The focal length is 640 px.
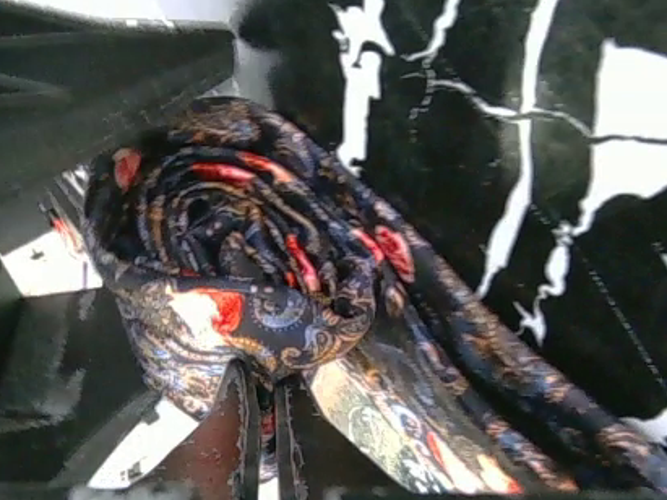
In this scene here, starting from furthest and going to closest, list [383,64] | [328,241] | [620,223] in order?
1. [328,241]
2. [383,64]
3. [620,223]

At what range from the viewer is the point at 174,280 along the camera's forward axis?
12.1 cm

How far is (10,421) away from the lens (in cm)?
16.4

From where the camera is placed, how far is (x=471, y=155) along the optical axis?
0.099m

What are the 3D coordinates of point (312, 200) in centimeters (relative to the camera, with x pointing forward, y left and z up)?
(12.7, 0.4, 1.0)

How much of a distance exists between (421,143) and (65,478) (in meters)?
0.122

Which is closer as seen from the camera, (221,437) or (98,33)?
(221,437)

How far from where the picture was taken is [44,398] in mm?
167

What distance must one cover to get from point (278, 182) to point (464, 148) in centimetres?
4.3

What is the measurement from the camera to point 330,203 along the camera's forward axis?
127 millimetres

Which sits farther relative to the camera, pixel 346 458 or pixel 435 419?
pixel 435 419

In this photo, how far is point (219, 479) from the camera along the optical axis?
0.078 metres

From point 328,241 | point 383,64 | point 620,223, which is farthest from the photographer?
point 328,241

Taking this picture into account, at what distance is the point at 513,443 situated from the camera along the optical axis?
0.375 ft

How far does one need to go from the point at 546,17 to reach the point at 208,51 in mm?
73

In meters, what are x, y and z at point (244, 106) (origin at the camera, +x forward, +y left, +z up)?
(0.139, 0.020, 0.031)

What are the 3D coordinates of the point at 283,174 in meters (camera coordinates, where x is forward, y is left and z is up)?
(0.129, 0.010, 0.015)

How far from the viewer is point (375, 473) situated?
8.3cm

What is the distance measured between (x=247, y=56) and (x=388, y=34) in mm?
49

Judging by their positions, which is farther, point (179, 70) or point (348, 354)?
point (348, 354)

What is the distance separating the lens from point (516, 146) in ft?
0.297

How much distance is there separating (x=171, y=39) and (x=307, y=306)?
0.199 ft
